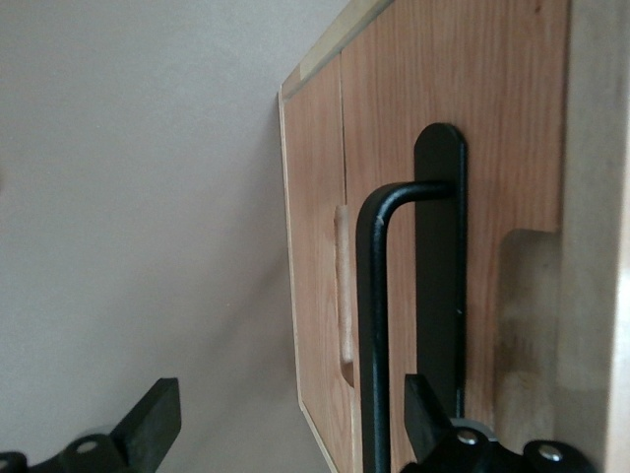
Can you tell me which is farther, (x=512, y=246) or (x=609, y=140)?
(x=512, y=246)

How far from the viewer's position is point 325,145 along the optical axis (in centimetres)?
24.9

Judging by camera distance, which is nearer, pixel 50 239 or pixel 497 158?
pixel 497 158

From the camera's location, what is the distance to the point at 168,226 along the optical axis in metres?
0.339

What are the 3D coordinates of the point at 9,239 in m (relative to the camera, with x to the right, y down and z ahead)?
(-0.248, -0.002, 0.305)

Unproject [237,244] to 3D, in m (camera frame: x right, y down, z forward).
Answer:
(-0.076, 0.003, 0.361)

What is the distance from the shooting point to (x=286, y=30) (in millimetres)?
344

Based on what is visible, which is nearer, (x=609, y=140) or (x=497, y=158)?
(x=609, y=140)

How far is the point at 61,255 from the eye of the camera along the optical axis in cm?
31.8

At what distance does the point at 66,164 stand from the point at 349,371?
10.89 inches

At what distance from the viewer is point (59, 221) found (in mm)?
313

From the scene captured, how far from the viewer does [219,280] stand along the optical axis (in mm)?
361

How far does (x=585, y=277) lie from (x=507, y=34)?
0.230 ft

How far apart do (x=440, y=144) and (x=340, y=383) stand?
7.44 inches

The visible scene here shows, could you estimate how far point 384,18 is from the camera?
0.547 ft

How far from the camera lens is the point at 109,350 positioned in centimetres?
34.1

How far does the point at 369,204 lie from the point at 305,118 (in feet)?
0.561
